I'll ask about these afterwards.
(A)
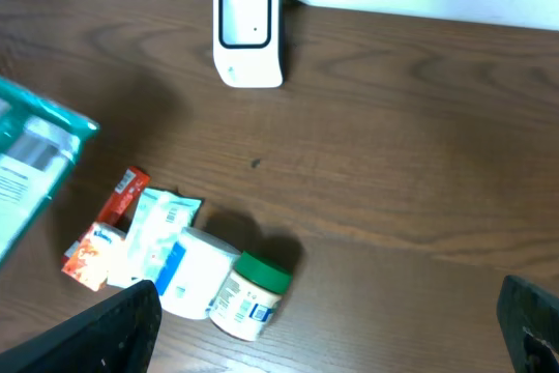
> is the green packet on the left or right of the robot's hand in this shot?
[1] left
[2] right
[1]
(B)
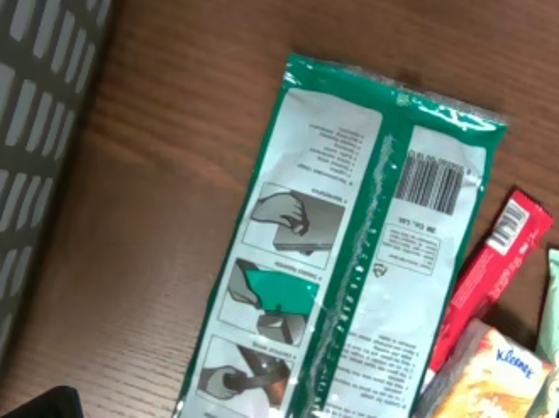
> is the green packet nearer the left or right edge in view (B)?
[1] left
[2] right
[2]
